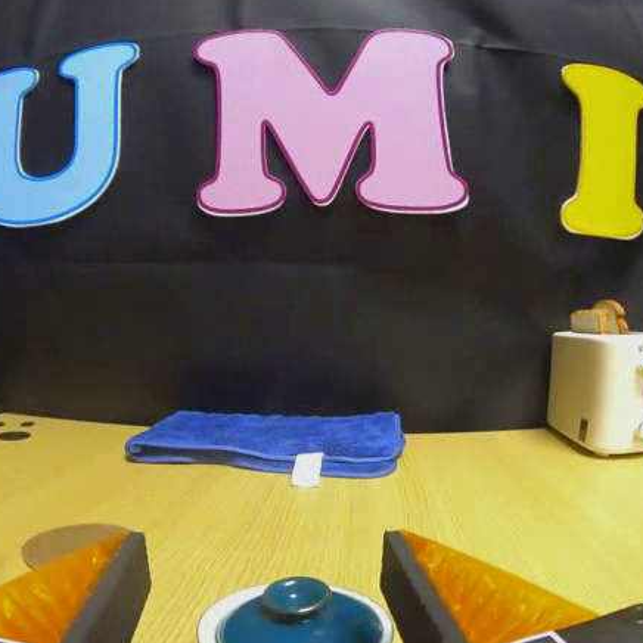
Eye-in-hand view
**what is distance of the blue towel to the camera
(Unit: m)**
Roughly 0.558m from the viewpoint.

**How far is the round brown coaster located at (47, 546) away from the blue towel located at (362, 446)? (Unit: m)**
They're about 0.382m apart.

